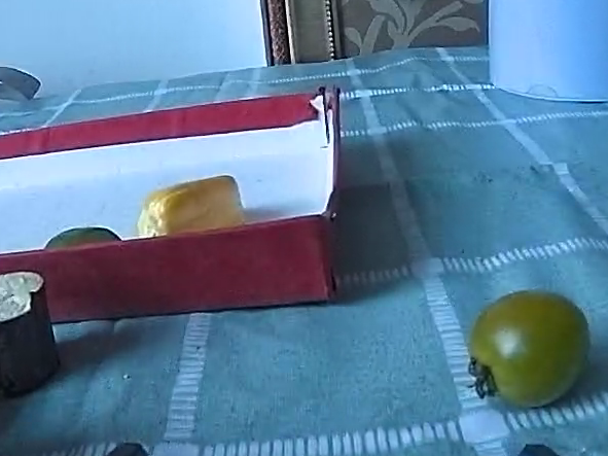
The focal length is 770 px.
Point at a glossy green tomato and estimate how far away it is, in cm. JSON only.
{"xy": [529, 342], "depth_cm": 21.1}
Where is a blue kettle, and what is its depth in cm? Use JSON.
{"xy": [586, 7], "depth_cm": 51.7}
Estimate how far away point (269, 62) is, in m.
0.812
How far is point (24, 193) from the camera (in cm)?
43.3
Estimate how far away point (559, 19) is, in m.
0.528
